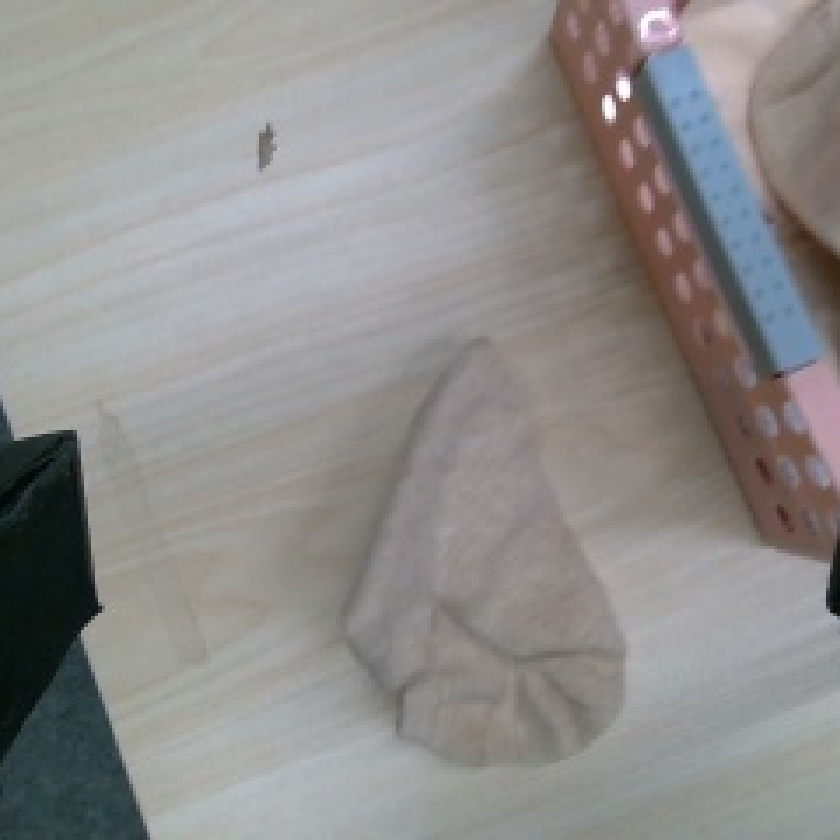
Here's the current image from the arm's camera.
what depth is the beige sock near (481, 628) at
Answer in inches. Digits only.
9.6
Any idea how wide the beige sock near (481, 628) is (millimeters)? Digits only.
77
